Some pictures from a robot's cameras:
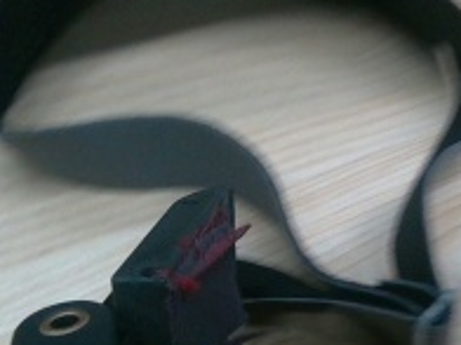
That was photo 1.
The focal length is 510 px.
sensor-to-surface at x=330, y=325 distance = 0.12 metres.
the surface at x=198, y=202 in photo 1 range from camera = 0.10 metres.
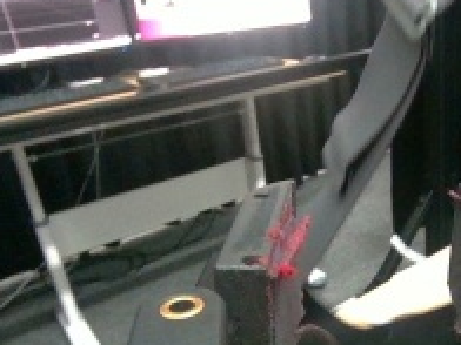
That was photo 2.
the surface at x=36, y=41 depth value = 1.51 metres.
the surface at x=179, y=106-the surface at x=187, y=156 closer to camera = The surface at x=179, y=106.
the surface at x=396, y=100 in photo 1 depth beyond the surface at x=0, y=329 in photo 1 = 0.04 metres.
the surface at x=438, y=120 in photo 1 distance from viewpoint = 0.17 metres.
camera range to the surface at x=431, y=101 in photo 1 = 0.17 metres.
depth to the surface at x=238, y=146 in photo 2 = 2.36 metres.
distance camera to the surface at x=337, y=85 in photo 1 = 0.18 metres.
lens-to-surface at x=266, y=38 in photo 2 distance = 1.88 metres.
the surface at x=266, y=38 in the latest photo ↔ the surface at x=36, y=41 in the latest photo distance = 0.75 metres.
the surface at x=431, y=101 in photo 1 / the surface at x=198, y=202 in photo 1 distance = 0.11 metres.
